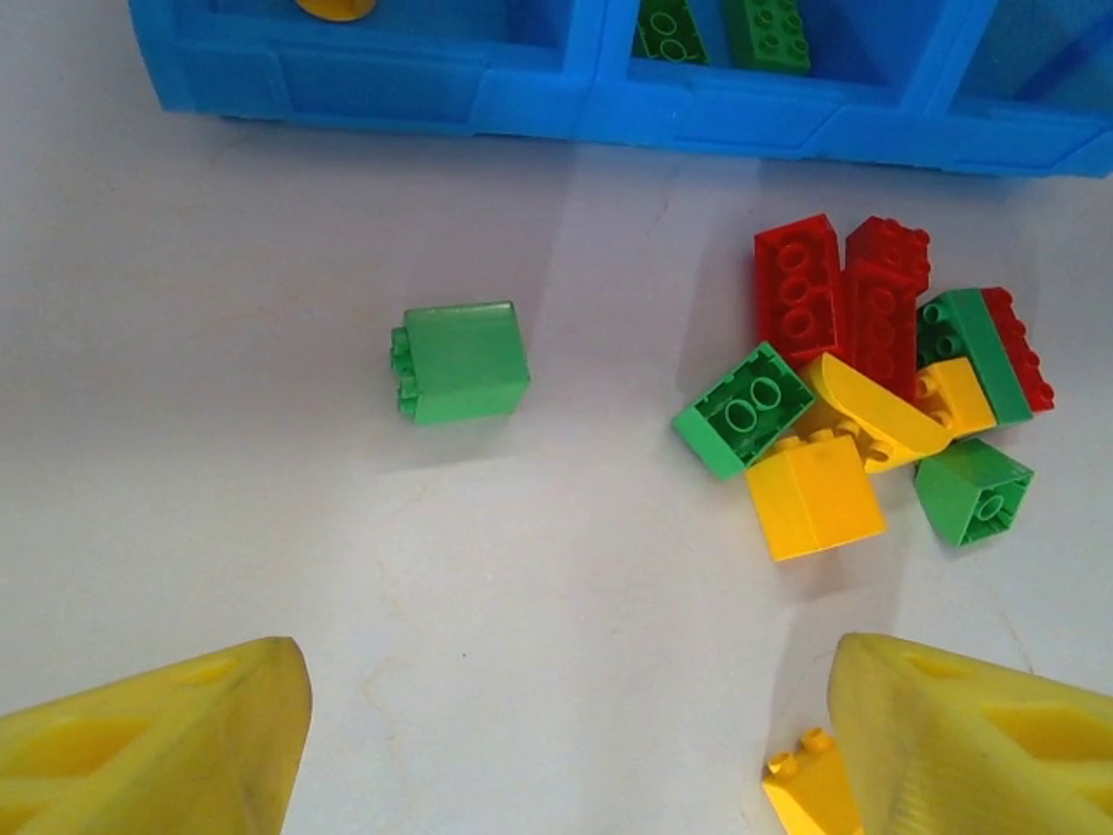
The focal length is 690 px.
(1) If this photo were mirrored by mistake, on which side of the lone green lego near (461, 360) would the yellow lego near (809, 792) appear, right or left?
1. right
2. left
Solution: 2.
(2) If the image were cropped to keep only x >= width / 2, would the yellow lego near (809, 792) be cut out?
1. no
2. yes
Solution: 1.
